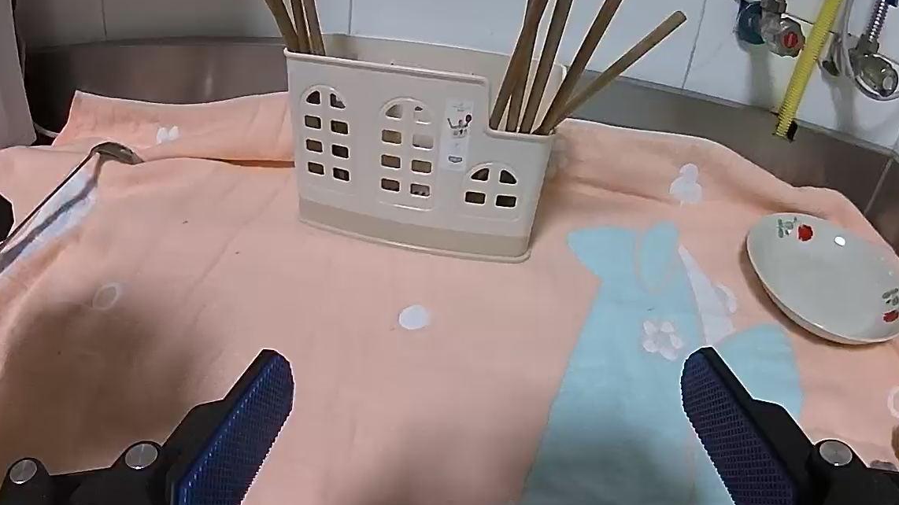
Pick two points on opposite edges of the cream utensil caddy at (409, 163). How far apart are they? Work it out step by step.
True span ≈ 15.4 cm
Opposite edges: (397, 245), (427, 44)
Apparent span = sqrt((427 - 397)^2 + (245 - 44)^2) = 203 px
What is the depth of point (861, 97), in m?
0.420
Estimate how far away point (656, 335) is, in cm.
32.3
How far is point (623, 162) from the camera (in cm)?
44.8
